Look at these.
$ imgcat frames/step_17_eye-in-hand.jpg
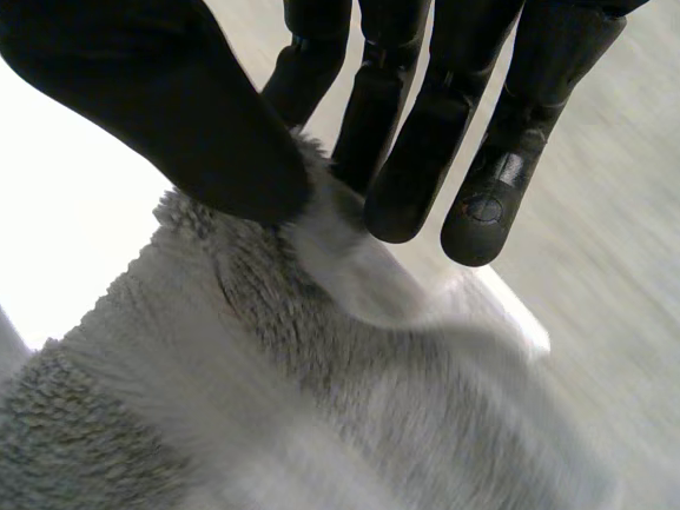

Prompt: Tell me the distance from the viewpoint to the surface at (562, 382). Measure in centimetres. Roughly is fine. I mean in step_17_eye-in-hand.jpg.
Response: 54 cm

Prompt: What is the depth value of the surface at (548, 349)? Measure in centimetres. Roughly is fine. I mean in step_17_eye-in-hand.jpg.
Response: 55 cm

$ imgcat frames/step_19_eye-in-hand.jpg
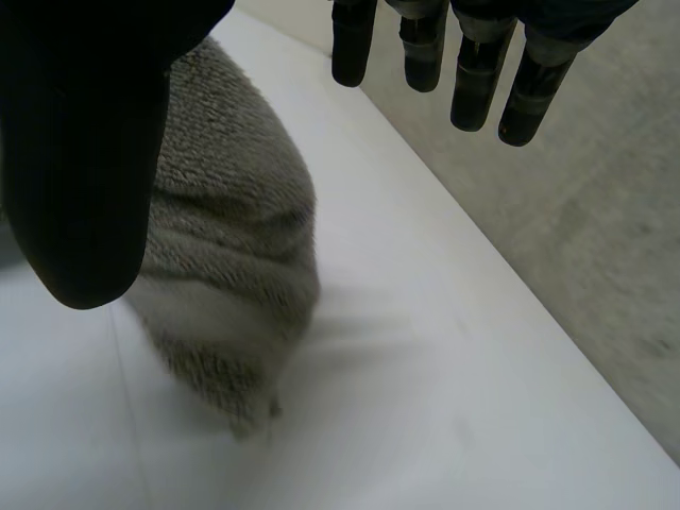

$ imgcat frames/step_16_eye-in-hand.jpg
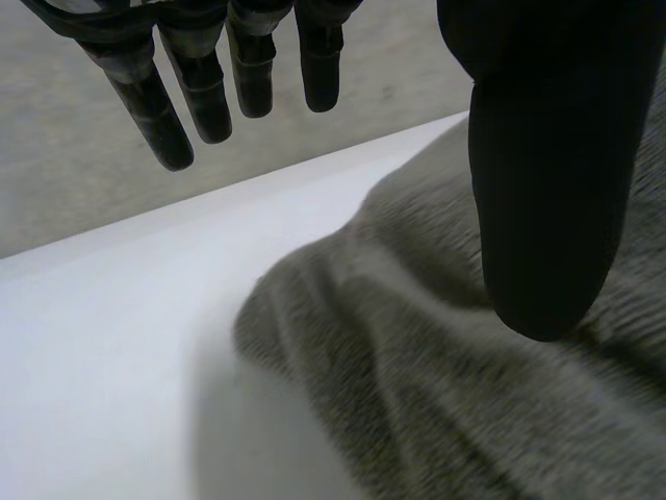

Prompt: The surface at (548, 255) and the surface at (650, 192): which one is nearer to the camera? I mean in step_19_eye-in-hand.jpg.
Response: The surface at (650, 192)

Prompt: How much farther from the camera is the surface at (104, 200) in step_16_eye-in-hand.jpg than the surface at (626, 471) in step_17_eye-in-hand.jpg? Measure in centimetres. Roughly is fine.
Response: 11 cm

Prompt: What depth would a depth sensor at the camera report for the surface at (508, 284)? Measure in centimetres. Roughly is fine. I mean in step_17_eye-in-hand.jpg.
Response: 56 cm

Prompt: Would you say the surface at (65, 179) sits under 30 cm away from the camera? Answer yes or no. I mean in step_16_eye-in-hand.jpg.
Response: No

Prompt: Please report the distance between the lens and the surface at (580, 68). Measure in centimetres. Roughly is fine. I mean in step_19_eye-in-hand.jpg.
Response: 56 cm

